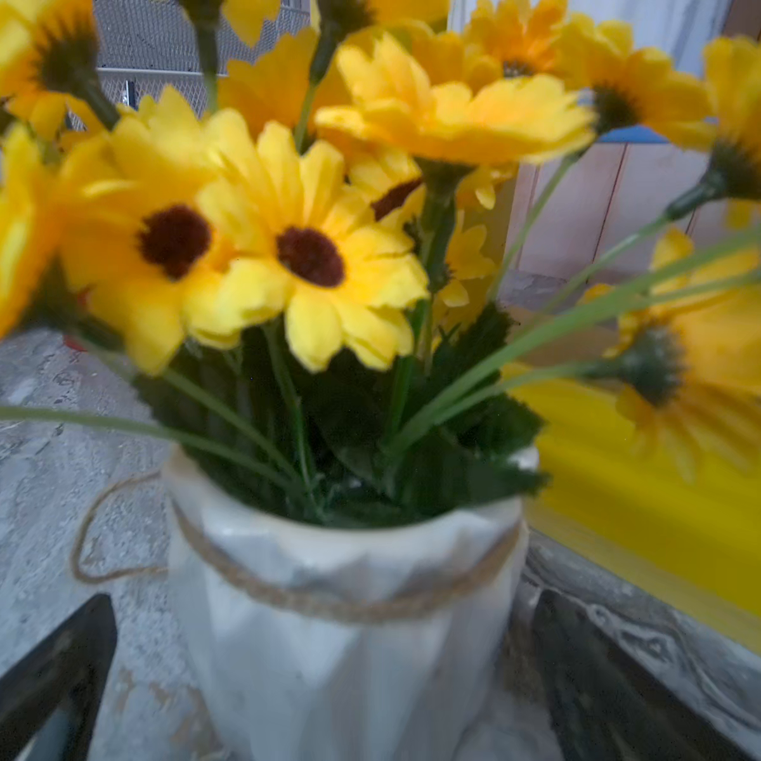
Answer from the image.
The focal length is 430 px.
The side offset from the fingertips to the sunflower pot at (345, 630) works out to 0.003 metres right.
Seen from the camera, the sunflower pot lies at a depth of 0.074 metres.
